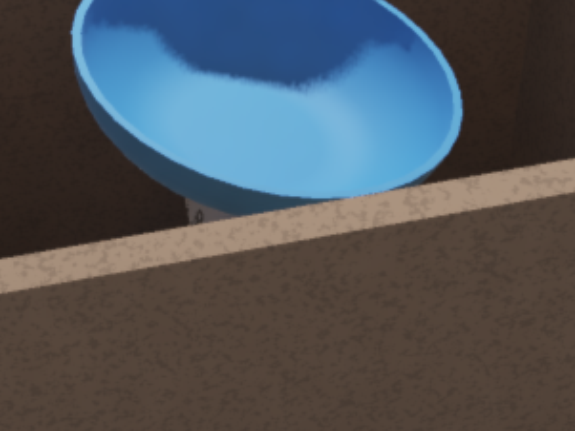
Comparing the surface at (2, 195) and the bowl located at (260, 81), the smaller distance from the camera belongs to the bowl located at (260, 81).
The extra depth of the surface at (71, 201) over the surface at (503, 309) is 201 mm.
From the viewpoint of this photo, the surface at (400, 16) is 598 mm away.
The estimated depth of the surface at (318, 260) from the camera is 476 mm.
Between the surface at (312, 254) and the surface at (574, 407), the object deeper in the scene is the surface at (574, 407).
